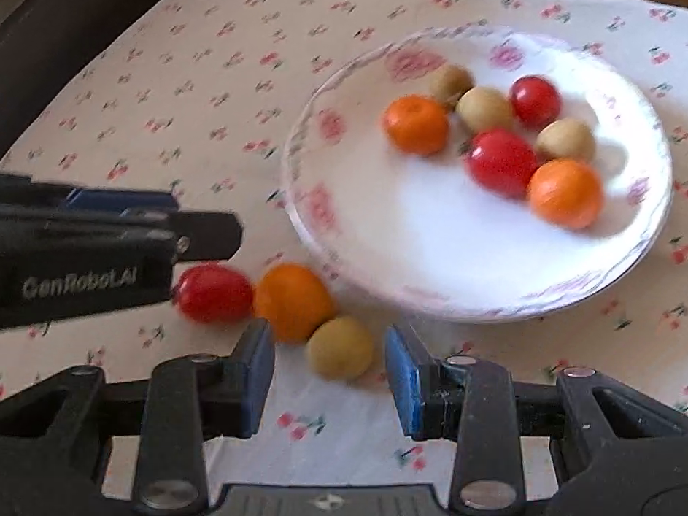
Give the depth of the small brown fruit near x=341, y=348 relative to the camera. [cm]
Its depth is about 20.8 centimetres.
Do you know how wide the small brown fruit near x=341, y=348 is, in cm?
2.8 centimetres, roughly.
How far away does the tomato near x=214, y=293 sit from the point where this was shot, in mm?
Roughly 234 millimetres.
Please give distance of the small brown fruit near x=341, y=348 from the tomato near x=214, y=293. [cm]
They're about 6.4 centimetres apart.
